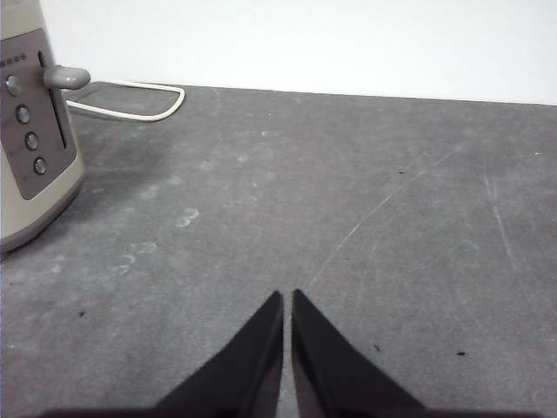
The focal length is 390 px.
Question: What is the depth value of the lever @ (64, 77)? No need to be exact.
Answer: I'd say 31 centimetres.

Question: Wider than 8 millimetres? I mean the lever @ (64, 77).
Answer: Yes.

